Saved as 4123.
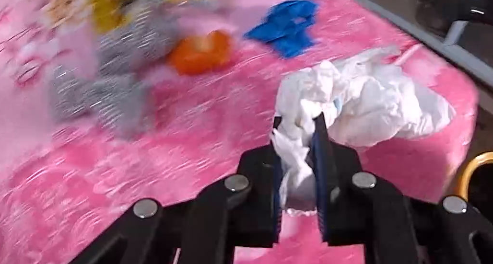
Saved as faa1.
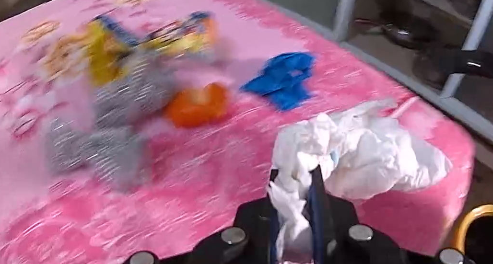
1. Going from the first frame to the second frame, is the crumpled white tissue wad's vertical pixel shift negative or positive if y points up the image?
Negative.
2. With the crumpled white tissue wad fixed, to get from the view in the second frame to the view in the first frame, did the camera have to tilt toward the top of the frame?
No.
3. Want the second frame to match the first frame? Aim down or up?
Down.
